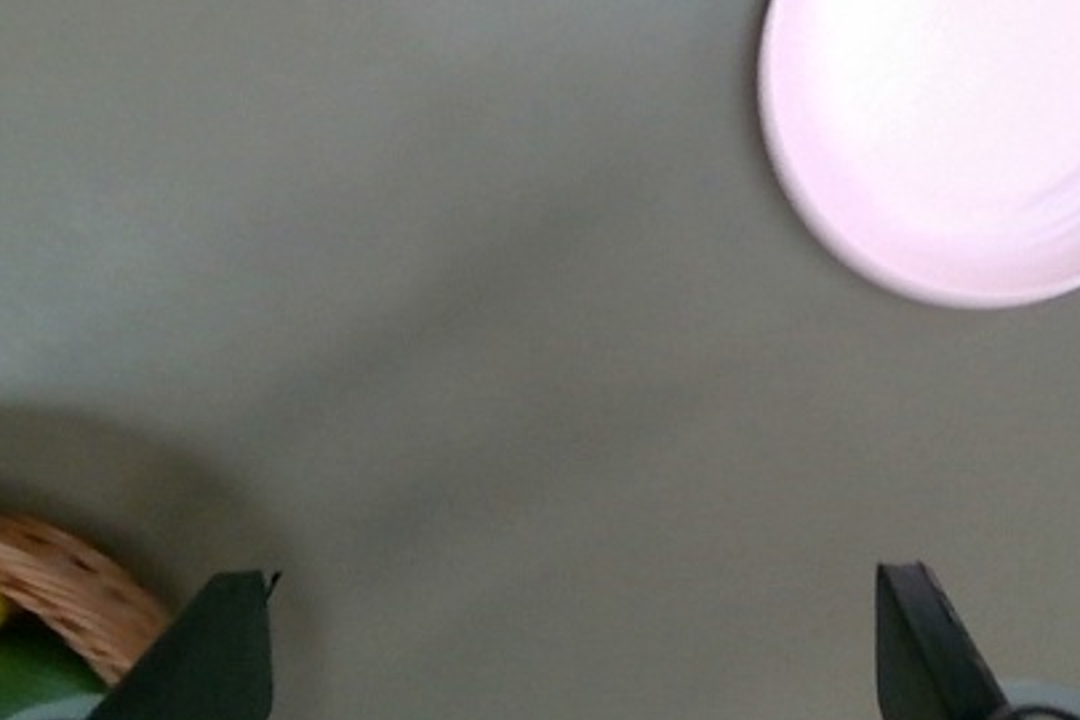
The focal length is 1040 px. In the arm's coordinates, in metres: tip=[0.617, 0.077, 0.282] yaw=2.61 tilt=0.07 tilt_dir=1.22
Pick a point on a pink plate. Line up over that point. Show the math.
Pink plate: pixel (1006, 57)
Where the gripper would land: (601, 226)
Offset right in the picture: about 0.170 m
Offset up in the picture: about 0.071 m
Picture right, in the arm's axes = (cos(yaw), sin(yaw)) = (cos(2.61), sin(2.61)) = (-0.862, 0.507)
Picture up, in the arm's axes = (-sin(yaw), cos(yaw)) = (-0.507, -0.862)
Move = offset right * picture right + offset up * picture up = 0.170 * (-0.862, 0.507) + 0.071 * (-0.507, -0.862) = (-0.183, 0.025) m
Goal = tip + move = (0.617, 0.077) + (-0.183, 0.025) = (0.434, 0.102) m
Length of the move = sqrt((-0.183)^2 + 0.025^2) = 0.185 m
Lined up before the move (within 0.02 m)? 0.185 >= 0.02, so no
